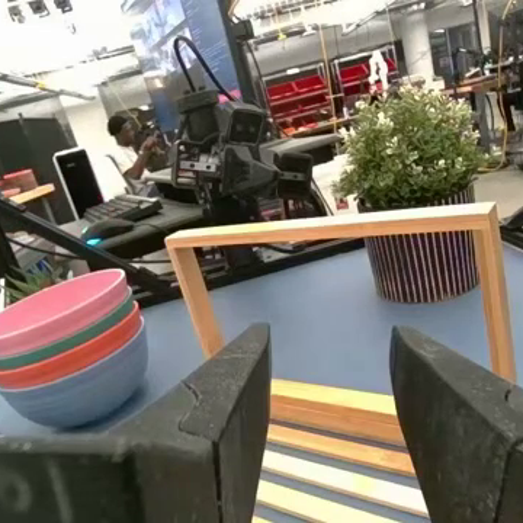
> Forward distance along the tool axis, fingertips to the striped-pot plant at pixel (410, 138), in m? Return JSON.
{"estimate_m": 0.421}
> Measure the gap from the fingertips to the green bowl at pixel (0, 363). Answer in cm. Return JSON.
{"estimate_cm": 39.9}
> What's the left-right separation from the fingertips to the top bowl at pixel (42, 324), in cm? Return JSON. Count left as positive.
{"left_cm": 22.0}
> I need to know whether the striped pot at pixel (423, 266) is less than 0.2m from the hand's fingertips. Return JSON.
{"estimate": false}
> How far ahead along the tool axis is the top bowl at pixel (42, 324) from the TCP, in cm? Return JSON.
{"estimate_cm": 26.6}
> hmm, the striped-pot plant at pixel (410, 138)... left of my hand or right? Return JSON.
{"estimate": "right"}
